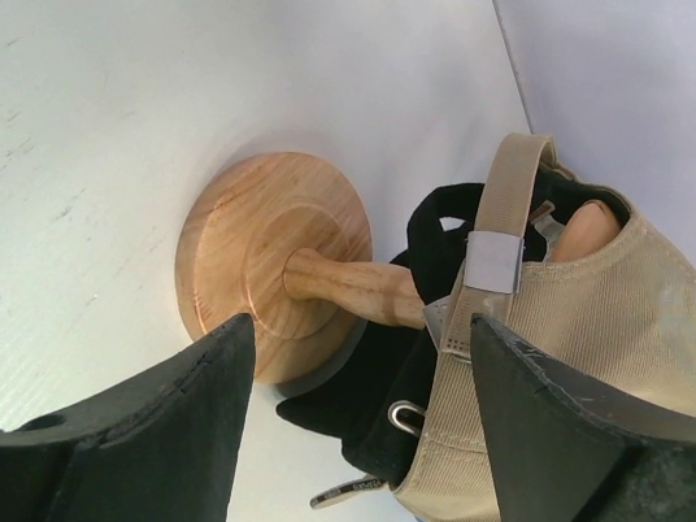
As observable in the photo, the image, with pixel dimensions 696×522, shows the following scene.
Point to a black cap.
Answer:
(390, 342)

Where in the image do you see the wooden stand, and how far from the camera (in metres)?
(274, 264), 0.315 metres

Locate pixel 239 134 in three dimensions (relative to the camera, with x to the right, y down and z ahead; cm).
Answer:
(-6.7, -7.9, 31.9)

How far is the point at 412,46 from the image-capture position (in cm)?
43.2

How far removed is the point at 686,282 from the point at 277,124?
0.832 ft

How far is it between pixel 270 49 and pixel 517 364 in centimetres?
28.8

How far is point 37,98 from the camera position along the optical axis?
238 mm

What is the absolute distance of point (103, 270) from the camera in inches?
10.58

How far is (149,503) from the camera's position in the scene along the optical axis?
0.078 meters

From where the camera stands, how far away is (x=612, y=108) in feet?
1.871

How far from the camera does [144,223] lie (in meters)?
0.282

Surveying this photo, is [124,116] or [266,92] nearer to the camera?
[124,116]

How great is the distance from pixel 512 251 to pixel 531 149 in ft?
0.159

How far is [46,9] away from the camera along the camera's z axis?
0.237 meters

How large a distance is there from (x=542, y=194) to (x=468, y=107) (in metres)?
0.333

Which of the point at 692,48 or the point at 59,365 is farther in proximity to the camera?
the point at 692,48

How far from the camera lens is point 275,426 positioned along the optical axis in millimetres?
369

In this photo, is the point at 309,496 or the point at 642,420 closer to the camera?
the point at 642,420

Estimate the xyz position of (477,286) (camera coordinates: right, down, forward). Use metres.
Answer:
(0.045, 0.009, 0.174)
